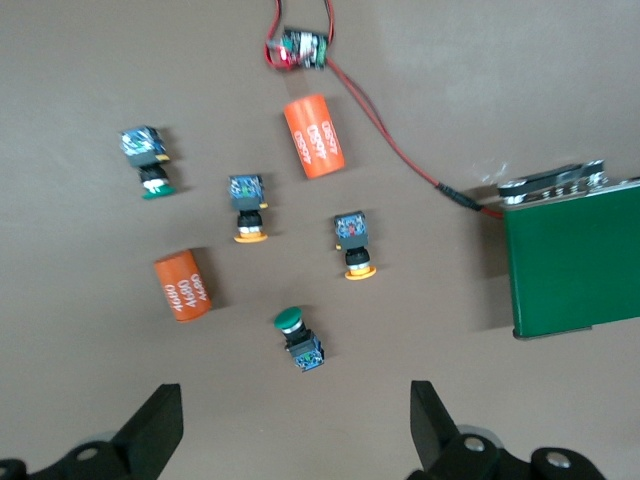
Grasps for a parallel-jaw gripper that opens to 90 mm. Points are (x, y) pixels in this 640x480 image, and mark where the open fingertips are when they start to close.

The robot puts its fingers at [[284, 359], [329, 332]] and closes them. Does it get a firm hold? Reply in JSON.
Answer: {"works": true}

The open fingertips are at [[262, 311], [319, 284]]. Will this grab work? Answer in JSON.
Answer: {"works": false, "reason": "misses"}

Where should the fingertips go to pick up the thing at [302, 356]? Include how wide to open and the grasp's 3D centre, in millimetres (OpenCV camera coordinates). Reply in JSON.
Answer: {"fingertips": [[280, 345], [320, 327]], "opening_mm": 59, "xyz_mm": [-30, 120, 507]}

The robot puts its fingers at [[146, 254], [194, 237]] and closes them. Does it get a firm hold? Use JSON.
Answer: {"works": false, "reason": "slips"}

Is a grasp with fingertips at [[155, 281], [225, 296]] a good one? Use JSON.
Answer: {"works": true}

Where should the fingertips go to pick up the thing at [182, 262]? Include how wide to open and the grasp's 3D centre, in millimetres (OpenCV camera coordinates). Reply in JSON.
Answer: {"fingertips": [[157, 290], [218, 272]], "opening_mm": 82, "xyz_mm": [-170, 46, 484]}

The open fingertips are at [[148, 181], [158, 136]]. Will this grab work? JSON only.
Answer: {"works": false, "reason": "too_narrow"}

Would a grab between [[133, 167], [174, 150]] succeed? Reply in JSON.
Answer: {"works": true}

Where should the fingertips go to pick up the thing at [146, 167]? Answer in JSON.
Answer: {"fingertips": [[132, 169], [177, 154]]}

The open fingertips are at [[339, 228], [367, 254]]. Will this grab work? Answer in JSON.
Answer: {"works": false, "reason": "too_narrow"}

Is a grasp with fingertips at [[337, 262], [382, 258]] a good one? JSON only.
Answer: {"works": true}

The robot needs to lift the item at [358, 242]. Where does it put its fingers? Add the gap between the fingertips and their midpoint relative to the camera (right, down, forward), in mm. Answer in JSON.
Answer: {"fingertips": [[332, 247], [375, 238]], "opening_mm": 53, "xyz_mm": [38, -2, 474]}

